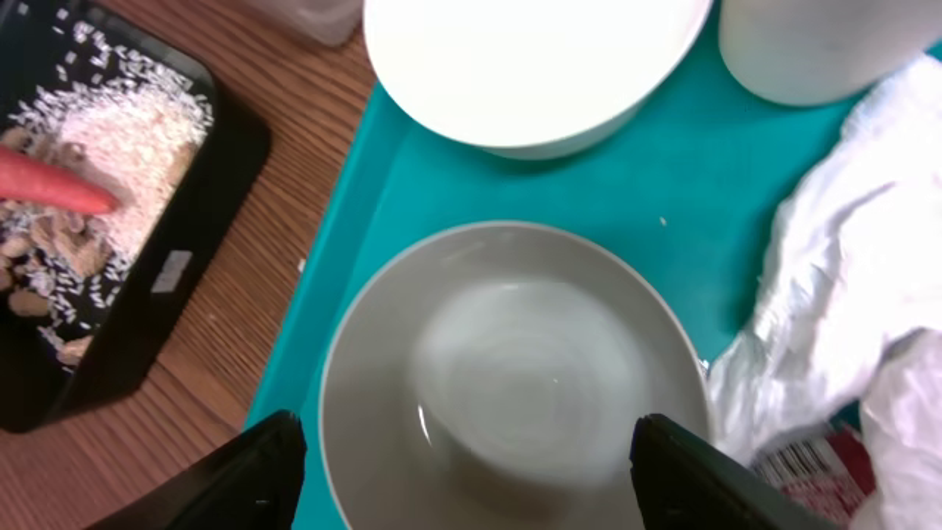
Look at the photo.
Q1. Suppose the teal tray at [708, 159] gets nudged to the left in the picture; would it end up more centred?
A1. yes

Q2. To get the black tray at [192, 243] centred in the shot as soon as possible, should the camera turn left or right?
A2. left

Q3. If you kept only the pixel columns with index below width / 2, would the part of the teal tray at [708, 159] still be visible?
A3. no

